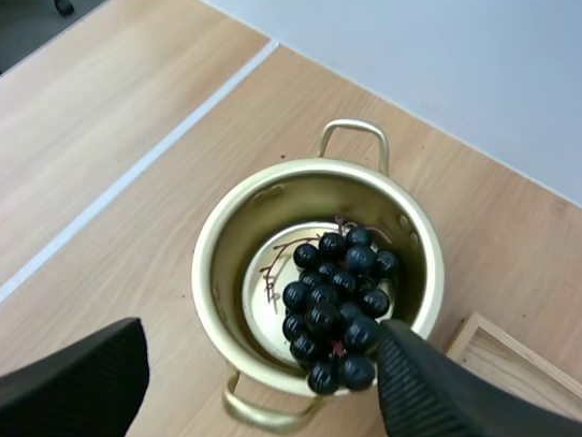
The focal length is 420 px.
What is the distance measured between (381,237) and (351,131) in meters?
0.127

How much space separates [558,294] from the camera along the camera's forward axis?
324 millimetres

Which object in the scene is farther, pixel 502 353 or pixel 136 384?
pixel 502 353

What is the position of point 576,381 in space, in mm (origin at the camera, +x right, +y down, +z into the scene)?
(195, 112, 273)

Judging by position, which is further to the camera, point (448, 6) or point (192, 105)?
point (192, 105)

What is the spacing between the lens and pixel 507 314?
0.321 meters

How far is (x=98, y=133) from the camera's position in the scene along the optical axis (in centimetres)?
43.7

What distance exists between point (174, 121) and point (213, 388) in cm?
26.5

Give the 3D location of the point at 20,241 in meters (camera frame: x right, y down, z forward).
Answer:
(-0.244, 0.021, 0.385)

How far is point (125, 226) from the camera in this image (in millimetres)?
384

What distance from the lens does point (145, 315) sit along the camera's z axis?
344 millimetres

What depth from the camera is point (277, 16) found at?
1.465 ft

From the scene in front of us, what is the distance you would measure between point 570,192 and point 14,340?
484 mm

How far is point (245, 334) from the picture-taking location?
305 millimetres

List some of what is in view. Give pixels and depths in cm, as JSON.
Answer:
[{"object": "grapes", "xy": [333, 306], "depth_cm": 25.6}]

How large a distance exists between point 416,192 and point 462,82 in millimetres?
101

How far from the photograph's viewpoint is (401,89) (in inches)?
15.86
